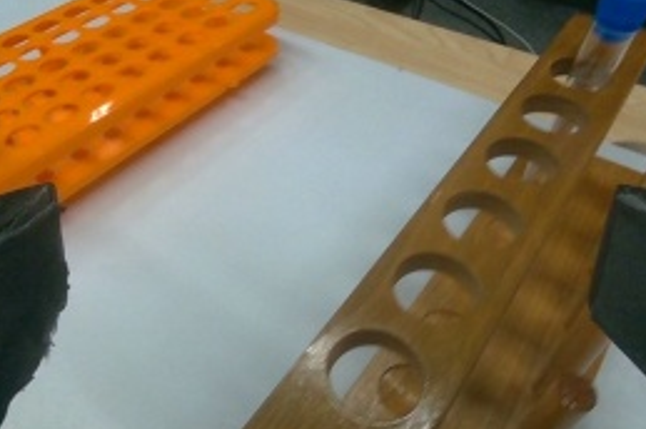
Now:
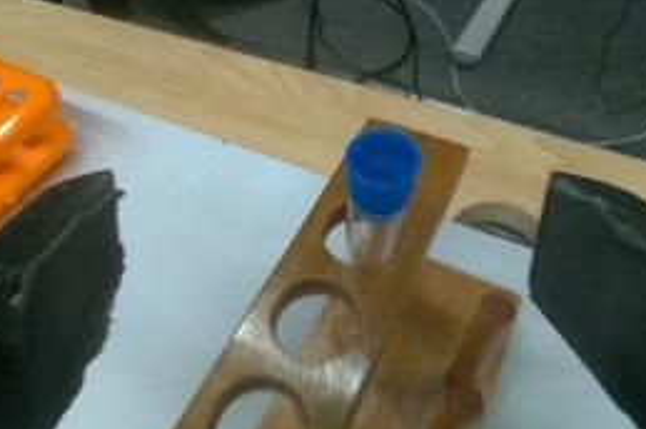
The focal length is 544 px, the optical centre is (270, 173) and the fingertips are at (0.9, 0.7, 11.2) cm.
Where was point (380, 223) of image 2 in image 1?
[614, 41]
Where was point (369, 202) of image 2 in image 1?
[616, 14]
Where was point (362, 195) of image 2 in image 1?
[612, 8]
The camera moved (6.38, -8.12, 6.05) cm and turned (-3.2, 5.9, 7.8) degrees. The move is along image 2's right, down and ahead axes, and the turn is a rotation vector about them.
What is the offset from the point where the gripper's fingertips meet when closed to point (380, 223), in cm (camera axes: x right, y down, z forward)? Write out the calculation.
Same point in image 1: (614, 41)
Lens distortion: small
Corrected for the turn = (614, 41) rotated by (3.2, -5.9, -7.8) degrees = (523, -24)
Shift in y = -24 − 223 = -247 px
Pixels from centre = -24 − 173 = -197 px
Depth = (focal length × move down − pixels from centre × move ahead) / shift = (544 × (-8.12) − (-197) × 6.05) / (-247) = (-4417.28 − (-1191.85)) / (-247) = -3225.43 / (-247) = 13.1 cm
Right of the camera = (x − centre x) × depth / focal length = (380 − 270) × 13.1 / 544 = 2.6 cm
Down from the camera = (y − centre y) × depth / focal length = (223 − 173) × 13.1 / 544 = 1.2 cm
From the fingertips = (right, down, depth) − fingertips = (2.6, 1.2, 13.1) − (0.9, 0.7, 11.2) = (1.7, 0.5, 1.9) cm
Between the fingers? no
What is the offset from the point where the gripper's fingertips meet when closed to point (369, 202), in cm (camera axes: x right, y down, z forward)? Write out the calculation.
Same point in image 1: (616, 14)
Lens distortion: small
Corrected for the turn = (616, 14) rotated by (3.2, -5.9, -7.8) degrees = (523, -50)
Shift in y = -50 − 202 = -252 px
Pixels from centre = -50 − 173 = -223 px
Depth = (focal length × move down − pixels from centre × move ahead) / shift = (544 × (-8.12) − (-223) × 6.05) / (-252) = (-4417.28 − (-1349.15)) / (-252) = -3068.13 / (-252) = 12.2 cm
Right of the camera = (x − centre x) × depth / focal length = (369 − 270) × 12.2 / 544 = 2.2 cm
Down from the camera = (y − centre y) × depth / focal length = (202 − 173) × 12.2 / 544 = 0.7 cm
From the fingertips = (right, down, depth) − fingertips = (2.2, 0.7, 12.2) − (0.9, 0.7, 11.2) = (1.3, 0.0, 1.0) cm
Between the fingers? maybe
